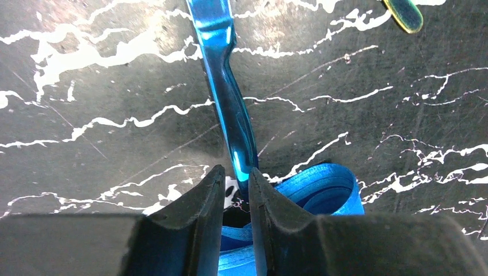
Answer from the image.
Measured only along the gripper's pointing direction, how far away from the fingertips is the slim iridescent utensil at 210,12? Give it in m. 0.043 m.
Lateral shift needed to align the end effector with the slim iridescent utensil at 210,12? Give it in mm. 12 mm to the left.
